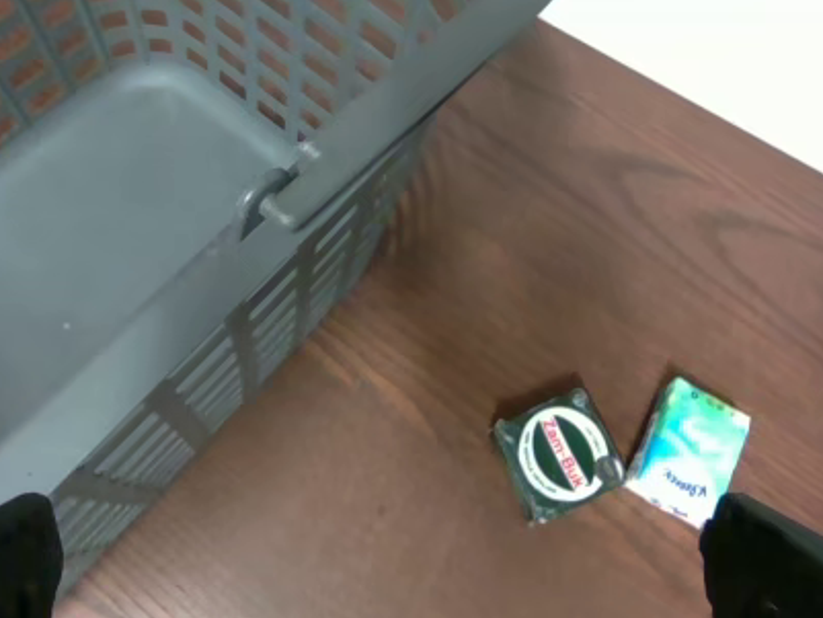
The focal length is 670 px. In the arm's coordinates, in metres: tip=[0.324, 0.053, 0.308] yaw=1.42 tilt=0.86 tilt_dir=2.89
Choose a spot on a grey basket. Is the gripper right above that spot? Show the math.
Grey basket: pixel (85, 173)
Spot straight below the gripper: (311, 570)
Error right in the image ≈ -0.169 m
Error up in the image ≈ 0.252 m
Image right, in the arm's axes = (cos(yaw), sin(yaw)) = (cos(1.42), sin(1.42)) = (0.150, 0.989)
Image up, in the arm's axes = (-sin(yaw), cos(yaw)) = (-0.989, 0.150)
Move = error right · image right + error up · image up = -0.169 · (0.150, 0.989) + 0.252 · (-0.989, 0.150) = (-0.275, -0.129) m
New position = tip + move = (0.324, 0.053) + (-0.275, -0.129) = (0.049, -0.076) m
Distance to move = √((-0.275)² + (-0.129)²) = 0.304 m
Lined up (within 0.02 m)? 0.304 ≥ 0.02, so no
